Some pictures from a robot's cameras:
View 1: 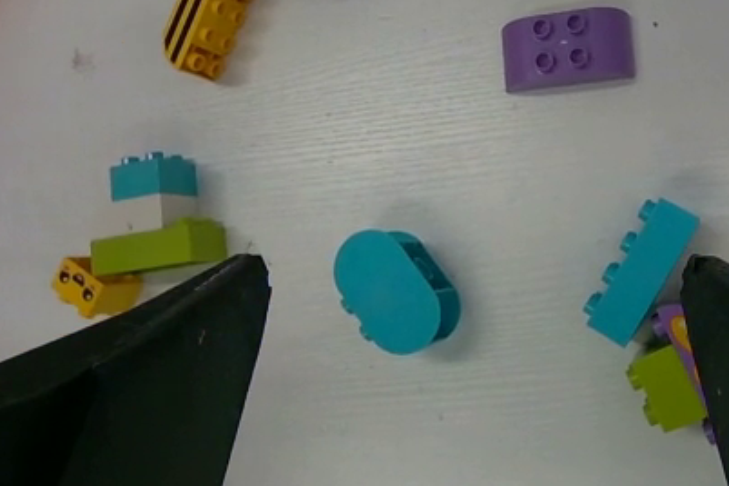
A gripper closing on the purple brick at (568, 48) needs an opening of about 3.4cm.
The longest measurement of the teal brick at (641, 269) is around 6.3cm.
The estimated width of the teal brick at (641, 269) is 2.3cm.
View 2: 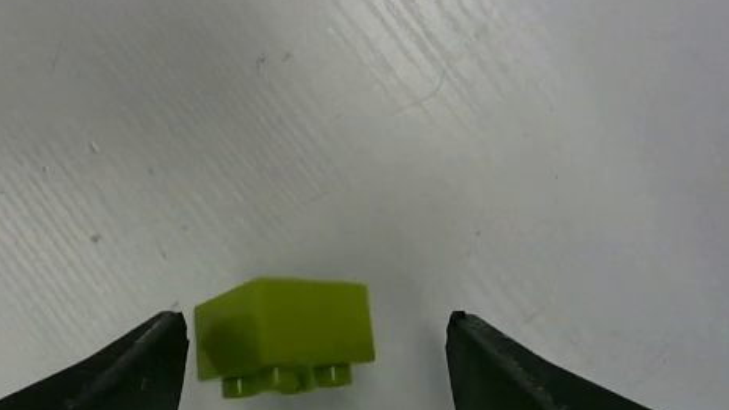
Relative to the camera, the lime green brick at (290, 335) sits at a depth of 14.4cm.
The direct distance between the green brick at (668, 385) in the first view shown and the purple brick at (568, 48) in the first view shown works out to 15.4cm.
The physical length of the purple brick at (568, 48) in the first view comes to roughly 6.2cm.
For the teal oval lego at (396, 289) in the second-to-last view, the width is 4.7cm.
